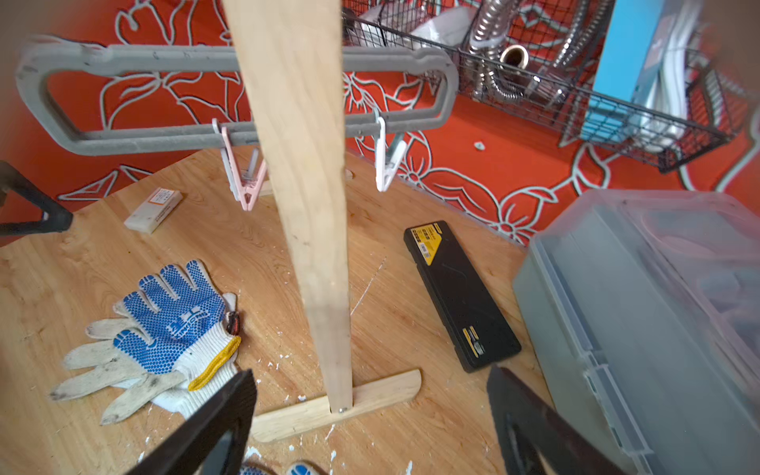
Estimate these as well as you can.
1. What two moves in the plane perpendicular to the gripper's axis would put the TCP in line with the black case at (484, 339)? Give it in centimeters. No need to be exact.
16cm right, 22cm down
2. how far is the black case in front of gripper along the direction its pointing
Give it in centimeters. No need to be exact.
approximately 22cm
